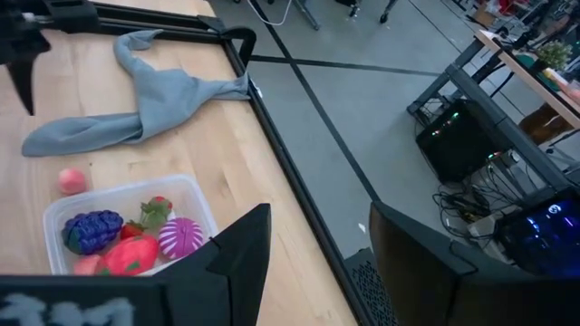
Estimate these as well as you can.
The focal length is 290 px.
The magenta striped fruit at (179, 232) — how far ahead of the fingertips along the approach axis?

22.2 cm

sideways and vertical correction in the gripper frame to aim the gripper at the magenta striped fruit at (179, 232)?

15.2 cm left / 15.5 cm down

